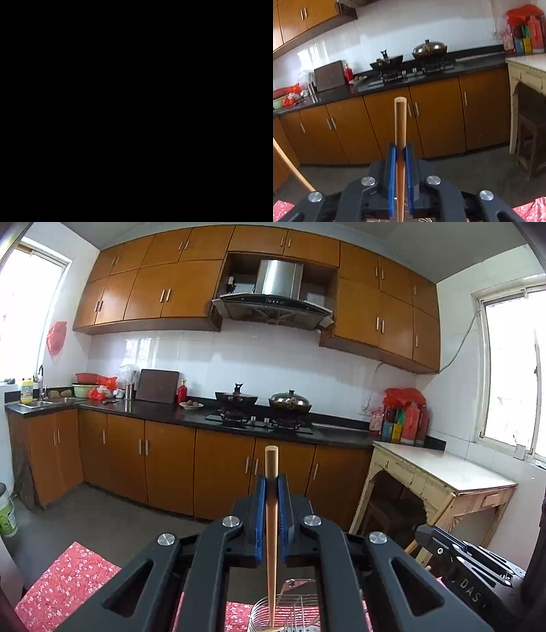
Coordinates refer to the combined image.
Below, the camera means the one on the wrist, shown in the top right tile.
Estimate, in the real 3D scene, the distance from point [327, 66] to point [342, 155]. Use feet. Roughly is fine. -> approximately 3 ft
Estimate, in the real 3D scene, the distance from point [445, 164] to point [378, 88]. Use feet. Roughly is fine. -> approximately 3 ft
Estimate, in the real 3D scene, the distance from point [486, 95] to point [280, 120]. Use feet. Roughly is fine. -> approximately 7 ft
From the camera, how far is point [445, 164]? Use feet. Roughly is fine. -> approximately 4 ft
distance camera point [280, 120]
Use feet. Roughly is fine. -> approximately 5 ft
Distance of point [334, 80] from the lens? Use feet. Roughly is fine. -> approximately 6 ft
